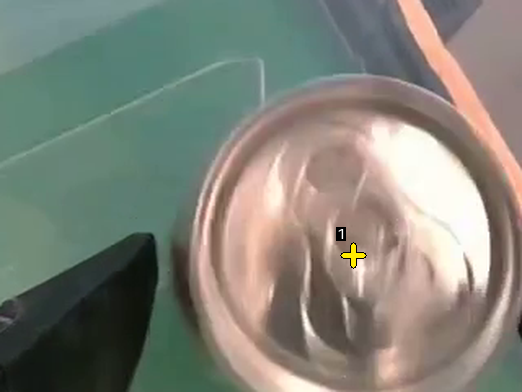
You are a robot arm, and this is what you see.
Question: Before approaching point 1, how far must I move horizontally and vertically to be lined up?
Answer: right 0.1 centimeters, up 0.7 centimeters

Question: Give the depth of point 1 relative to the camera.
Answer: 9.9 centimeters

